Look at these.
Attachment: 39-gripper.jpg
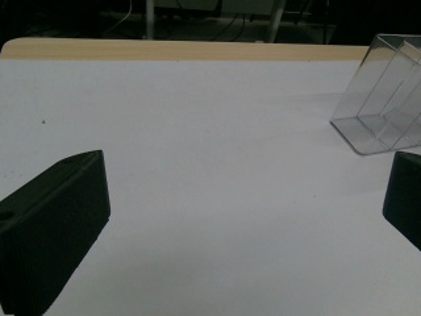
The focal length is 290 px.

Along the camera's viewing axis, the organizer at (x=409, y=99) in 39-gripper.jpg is 23.2 cm out.
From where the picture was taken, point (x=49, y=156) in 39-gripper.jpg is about 22.7 cm away.
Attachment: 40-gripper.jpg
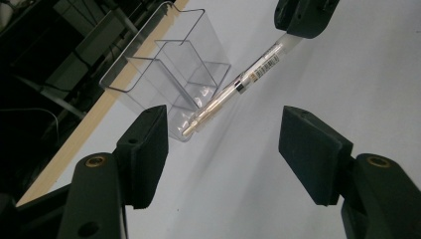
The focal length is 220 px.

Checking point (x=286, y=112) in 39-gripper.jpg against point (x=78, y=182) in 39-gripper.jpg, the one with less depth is point (x=78, y=182) in 39-gripper.jpg.
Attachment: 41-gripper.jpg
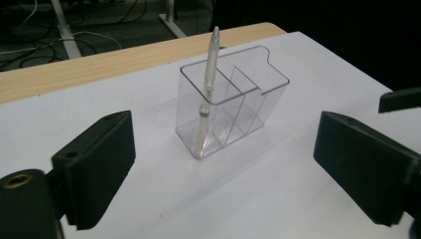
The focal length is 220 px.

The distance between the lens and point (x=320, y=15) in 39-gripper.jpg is 225.4 cm.
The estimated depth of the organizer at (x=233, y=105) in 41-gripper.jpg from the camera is 21.6 cm.
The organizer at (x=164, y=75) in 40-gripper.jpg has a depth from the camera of 21.0 cm.
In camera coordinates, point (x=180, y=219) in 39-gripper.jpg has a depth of 20.4 cm.
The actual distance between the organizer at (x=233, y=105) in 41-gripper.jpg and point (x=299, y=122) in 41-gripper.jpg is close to 17.9 cm.
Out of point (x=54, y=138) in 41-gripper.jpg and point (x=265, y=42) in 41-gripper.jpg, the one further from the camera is point (x=265, y=42) in 41-gripper.jpg.
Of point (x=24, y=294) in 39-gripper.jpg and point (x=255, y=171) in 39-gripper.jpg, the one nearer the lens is point (x=24, y=294) in 39-gripper.jpg.
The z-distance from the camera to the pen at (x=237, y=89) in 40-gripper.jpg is 15.4 cm.
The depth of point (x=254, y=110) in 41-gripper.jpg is 26.2 cm.
